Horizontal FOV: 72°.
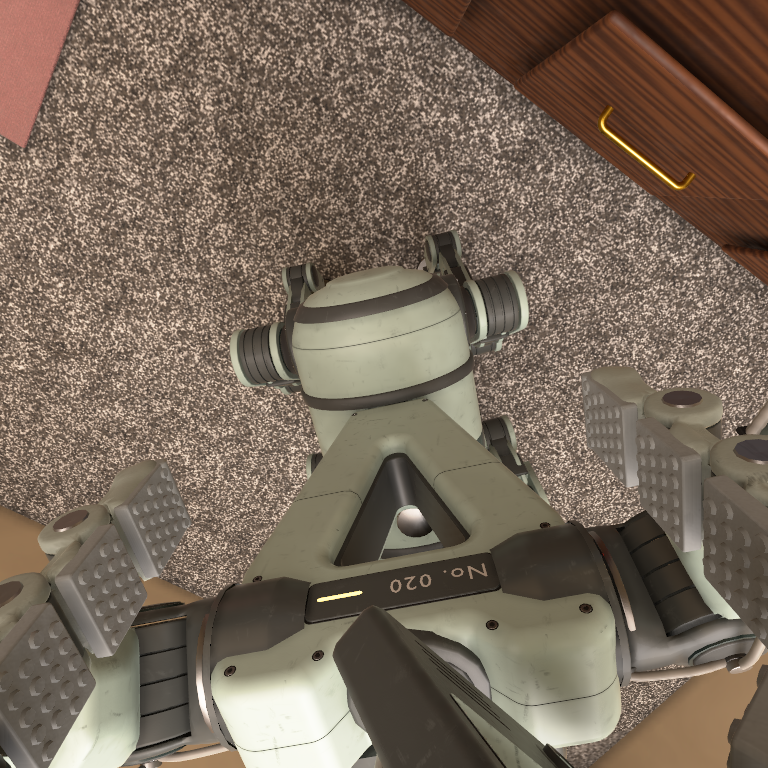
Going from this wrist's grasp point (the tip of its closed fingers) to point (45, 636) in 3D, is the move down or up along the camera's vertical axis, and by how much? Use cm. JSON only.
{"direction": "down", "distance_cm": 2.7}

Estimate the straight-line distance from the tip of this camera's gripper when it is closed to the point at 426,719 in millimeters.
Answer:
101

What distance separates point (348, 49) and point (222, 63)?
272 millimetres

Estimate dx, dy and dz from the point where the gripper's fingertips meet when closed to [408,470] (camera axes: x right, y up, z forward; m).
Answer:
(0.031, -0.082, 0.464)

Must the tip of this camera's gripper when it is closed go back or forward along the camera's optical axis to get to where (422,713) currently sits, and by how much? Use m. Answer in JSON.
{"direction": "forward", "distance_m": 0.033}

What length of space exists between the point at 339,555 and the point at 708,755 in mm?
1846

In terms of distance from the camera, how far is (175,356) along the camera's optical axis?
1.357 m

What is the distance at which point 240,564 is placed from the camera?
5.235ft

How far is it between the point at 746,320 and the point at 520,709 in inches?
53.39

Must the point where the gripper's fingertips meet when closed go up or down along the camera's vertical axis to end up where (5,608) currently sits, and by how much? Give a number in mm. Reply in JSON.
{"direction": "down", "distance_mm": 23}

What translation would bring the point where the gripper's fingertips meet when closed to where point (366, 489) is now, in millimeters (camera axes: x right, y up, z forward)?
(-16, -93, 409)

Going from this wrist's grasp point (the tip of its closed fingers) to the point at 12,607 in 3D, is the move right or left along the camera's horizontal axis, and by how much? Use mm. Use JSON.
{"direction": "left", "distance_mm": 66}

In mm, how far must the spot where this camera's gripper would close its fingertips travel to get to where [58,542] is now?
79

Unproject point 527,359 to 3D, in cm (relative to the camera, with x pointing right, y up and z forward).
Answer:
(37.6, 6.4, 137.4)

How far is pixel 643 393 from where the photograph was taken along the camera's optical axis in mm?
121

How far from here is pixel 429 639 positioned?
0.349 meters

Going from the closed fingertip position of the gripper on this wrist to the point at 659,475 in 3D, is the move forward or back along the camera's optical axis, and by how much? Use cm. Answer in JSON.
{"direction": "back", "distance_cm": 4.3}

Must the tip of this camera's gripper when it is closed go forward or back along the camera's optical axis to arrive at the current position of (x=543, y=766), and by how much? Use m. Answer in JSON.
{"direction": "forward", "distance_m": 0.078}

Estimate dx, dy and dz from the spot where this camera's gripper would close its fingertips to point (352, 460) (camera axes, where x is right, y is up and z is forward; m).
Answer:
(-0.033, -0.068, 0.443)

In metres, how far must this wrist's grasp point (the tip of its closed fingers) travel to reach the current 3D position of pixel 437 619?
0.257
